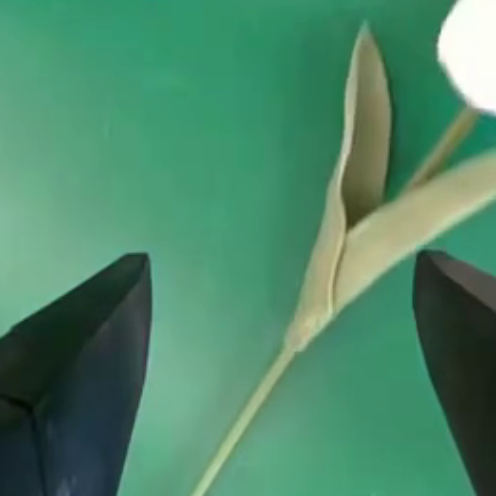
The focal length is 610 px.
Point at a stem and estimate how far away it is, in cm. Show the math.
Position in the image: (458, 128)
Endpoints: (415, 186), (473, 109)
Size in pixels = sqrt((473 - 415)**2 + (186 - 109)**2) = 96 px
True size ~ 2.9 cm
Distance from the camera = focal length * true size / size in pixels = 610 * 2.9 / 96 = 18.4 cm
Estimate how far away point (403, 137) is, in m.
0.19
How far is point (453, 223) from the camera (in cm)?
18.6
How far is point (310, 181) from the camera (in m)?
0.21
